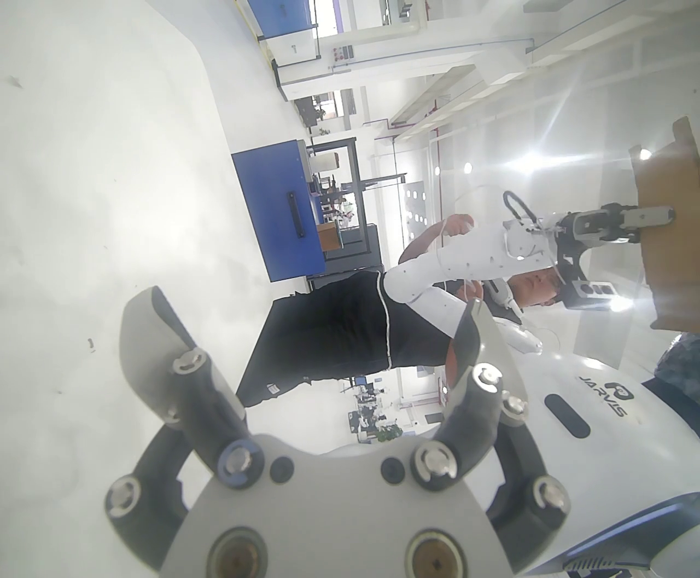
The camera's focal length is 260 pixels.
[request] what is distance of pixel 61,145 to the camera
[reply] 19.9 centimetres.
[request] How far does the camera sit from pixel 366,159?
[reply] Maybe 706.6 centimetres.
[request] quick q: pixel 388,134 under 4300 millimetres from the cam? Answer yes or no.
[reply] no
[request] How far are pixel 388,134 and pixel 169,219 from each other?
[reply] The distance is about 792.5 centimetres.
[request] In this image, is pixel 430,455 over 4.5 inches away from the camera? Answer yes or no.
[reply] no
